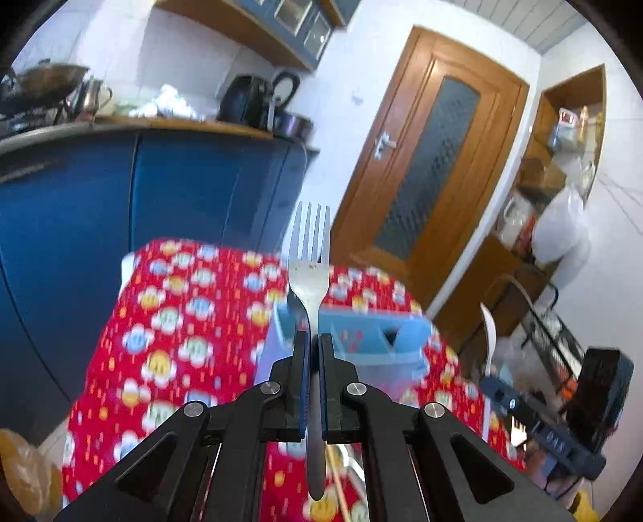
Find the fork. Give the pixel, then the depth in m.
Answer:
[310,257], 0.139 m

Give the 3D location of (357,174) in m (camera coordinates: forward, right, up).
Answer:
(1.445, 0.261, 0.628)

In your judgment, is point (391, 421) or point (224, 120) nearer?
point (391, 421)

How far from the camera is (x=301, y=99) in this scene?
4.427 ft

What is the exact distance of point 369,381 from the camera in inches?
8.50

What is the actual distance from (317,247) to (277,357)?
0.10 metres

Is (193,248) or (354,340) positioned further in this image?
(193,248)

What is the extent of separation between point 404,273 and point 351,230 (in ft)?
1.52

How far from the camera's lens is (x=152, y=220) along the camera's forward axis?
22.88 inches

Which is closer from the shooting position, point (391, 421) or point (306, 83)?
point (391, 421)

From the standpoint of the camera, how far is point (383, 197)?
1.46 metres

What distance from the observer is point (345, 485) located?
175mm

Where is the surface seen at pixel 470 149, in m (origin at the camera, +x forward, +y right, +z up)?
(1.164, 0.946, 0.768)

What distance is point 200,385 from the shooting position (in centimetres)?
23.2

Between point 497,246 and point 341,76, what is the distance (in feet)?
4.61

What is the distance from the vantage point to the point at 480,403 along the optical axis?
32.0cm

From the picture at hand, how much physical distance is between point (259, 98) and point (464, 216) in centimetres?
135.8

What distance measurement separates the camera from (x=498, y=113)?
98.2 cm
